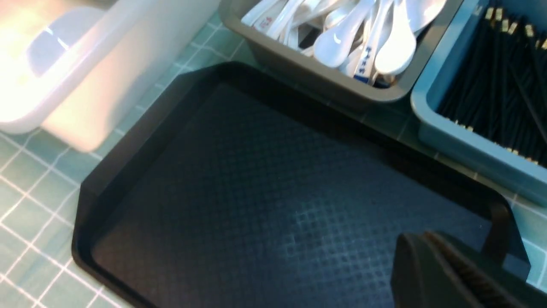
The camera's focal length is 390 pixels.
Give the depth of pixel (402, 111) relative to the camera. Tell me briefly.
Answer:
In camera coordinates, pixel (402, 111) has a depth of 483 millimetres.
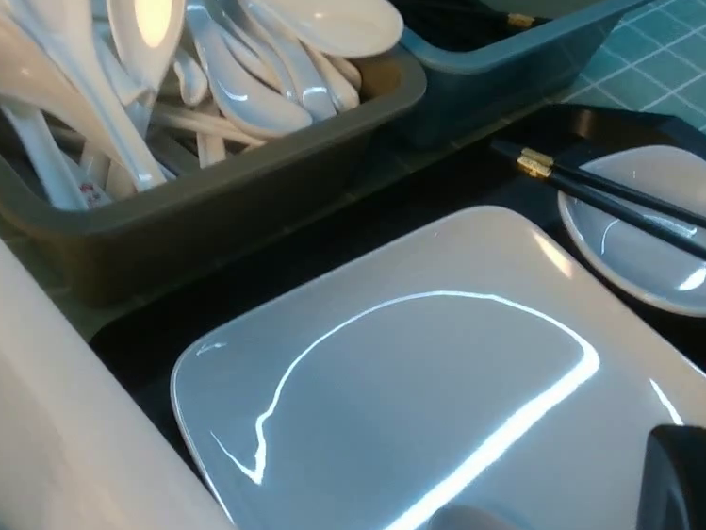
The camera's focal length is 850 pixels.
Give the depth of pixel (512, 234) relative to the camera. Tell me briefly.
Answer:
In camera coordinates, pixel (512, 234) has a depth of 472 millimetres.
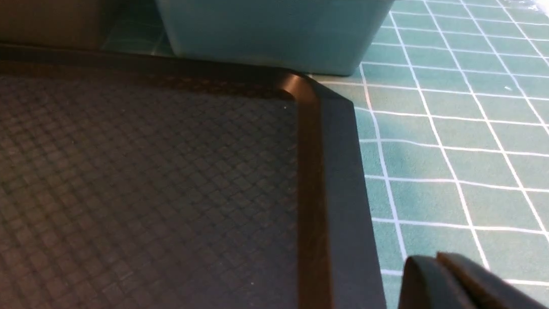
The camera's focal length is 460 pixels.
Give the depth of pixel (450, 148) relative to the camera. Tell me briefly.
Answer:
In camera coordinates, pixel (450, 148) has a depth of 351 millimetres.
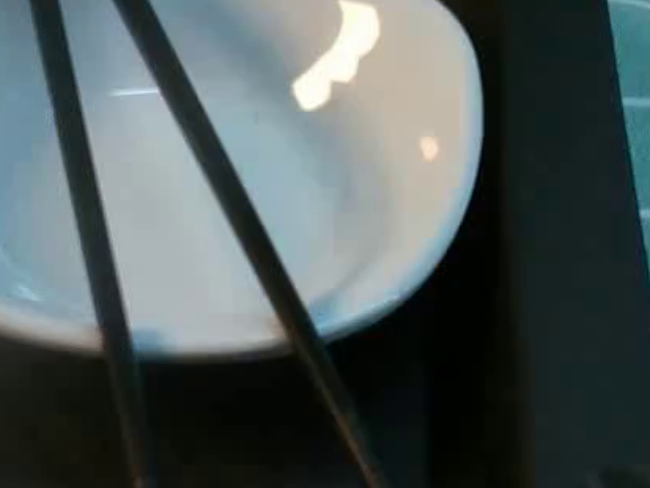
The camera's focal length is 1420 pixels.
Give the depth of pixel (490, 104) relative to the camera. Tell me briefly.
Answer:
In camera coordinates, pixel (490, 104) has a depth of 303 millimetres.
